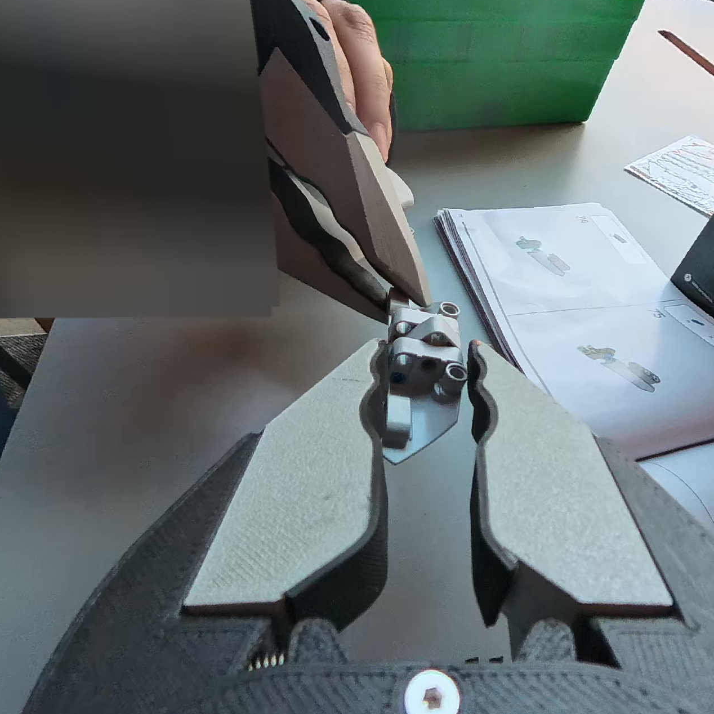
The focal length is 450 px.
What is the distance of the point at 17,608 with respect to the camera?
0.553 feet

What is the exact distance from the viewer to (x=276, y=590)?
0.07 meters

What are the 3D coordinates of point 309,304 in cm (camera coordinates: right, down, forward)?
(-2.2, -2.8, 26.0)

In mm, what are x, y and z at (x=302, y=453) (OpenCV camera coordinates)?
(-10, 19, 91)

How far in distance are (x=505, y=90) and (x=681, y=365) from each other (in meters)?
0.27

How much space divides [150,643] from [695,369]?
0.24 m

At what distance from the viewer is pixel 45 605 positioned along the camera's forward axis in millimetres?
169

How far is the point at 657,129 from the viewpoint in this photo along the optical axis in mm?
393

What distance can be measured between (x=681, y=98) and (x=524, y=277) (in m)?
0.37

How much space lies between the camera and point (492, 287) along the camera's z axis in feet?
0.82

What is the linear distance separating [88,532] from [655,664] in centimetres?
19.3

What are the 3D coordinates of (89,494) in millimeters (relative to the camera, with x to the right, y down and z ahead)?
(-101, 55, 195)

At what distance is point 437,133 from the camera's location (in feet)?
1.27

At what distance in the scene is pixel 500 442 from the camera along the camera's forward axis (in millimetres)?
88

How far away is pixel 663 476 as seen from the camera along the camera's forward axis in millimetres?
166

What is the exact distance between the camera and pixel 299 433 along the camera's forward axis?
0.10 metres

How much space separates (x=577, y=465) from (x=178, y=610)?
0.228ft
